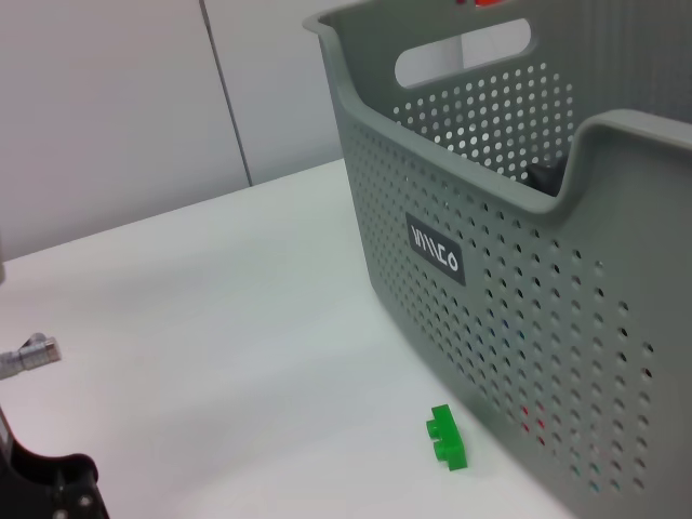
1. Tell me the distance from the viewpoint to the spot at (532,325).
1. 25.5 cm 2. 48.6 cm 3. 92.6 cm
1
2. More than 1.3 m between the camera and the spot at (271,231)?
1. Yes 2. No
2
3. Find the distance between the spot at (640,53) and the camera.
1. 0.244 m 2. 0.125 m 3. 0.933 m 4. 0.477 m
4
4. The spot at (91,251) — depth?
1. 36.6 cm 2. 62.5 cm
2
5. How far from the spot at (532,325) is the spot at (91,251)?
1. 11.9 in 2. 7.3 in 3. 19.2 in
3
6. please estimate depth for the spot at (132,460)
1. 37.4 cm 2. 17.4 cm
1
